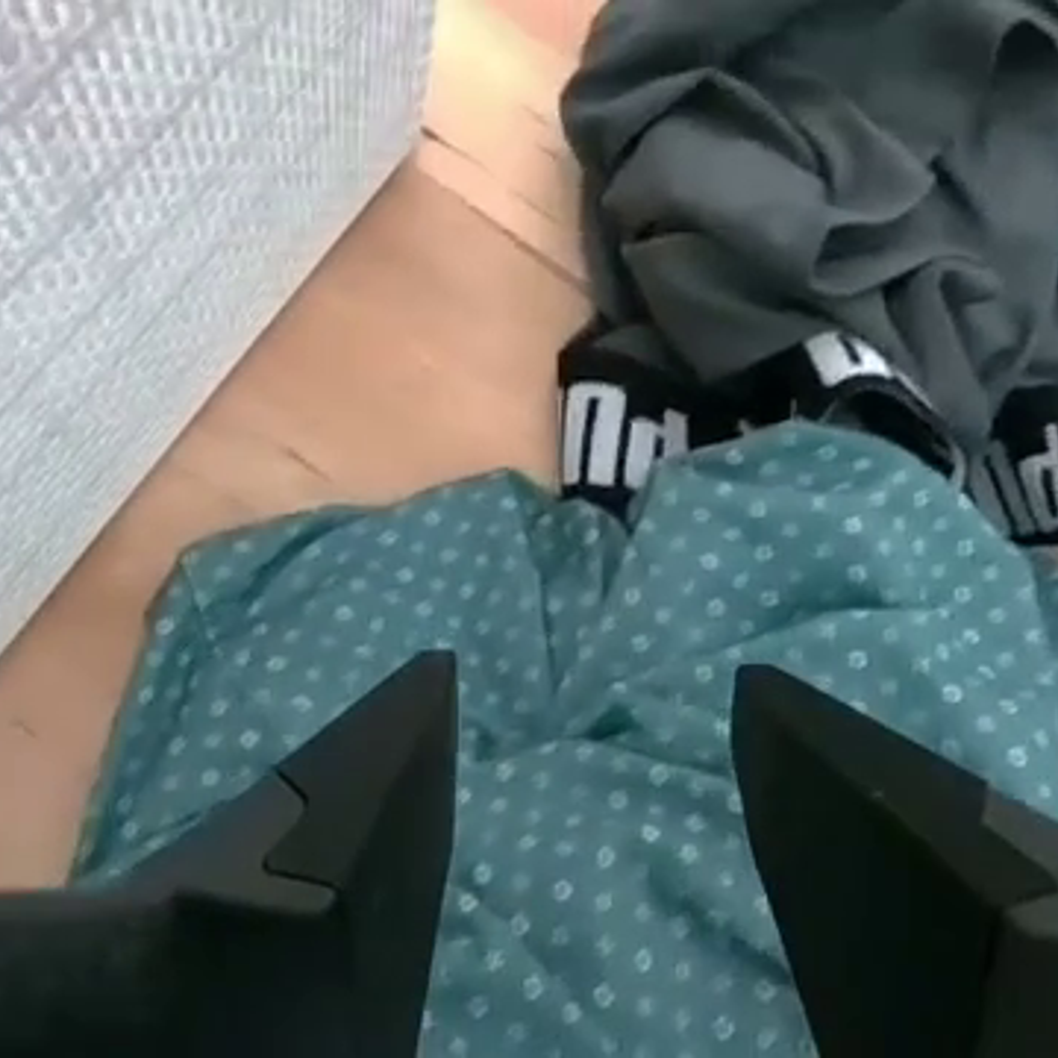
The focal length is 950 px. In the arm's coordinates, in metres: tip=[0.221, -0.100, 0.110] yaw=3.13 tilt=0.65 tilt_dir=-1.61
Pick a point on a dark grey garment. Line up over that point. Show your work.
Dark grey garment: at (877, 174)
Where the gripper would land: (556, 746)
Error right in the picture ≈ 0.073 m
Error up in the picture ≈ 0.126 m
Picture right, in the arm's axes = (cos(yaw), sin(yaw)) = (cos(3.13), sin(3.13)) = (-1.000, 0.012)
Picture up, in the arm's axes = (-sin(yaw), cos(yaw)) = (-0.012, -1.000)
Move = error right · picture right + error up · picture up = 0.073 · (-1.000, 0.012) + 0.126 · (-0.012, -1.000) = (-0.075, -0.125) m
New position = tip + move = (0.221, -0.100) + (-0.075, -0.125) = (0.146, -0.225) m
Length of the move = √((-0.075)² + (-0.125)²) = 0.146 m
Lined up before the move (within 0.02 m)? 0.146 ≥ 0.02, so no
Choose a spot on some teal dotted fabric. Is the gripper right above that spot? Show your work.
Teal dotted fabric: at (806, 559)
Where the gripper would land: (556, 746)
Error right in the picture ≈ 0.051 m
Error up in the picture ≈ 0.037 m
Picture right, in the arm's axes = (cos(yaw), sin(yaw)) = (cos(3.13), sin(3.13)) = (-1.000, 0.012)
Picture up, in the arm's axes = (-sin(yaw), cos(yaw)) = (-0.012, -1.000)
Move = error right · picture right + error up · picture up = 0.051 · (-1.000, 0.012) + 0.037 · (-0.012, -1.000) = (-0.051, -0.036) m
New position = tip + move = (0.221, -0.100) + (-0.051, -0.036) = (0.170, -0.136) m
Length of the move = √((-0.051)² + (-0.036)²) = 0.062 m
Lined up (within 0.02 m)? 0.062 ≥ 0.02, so no
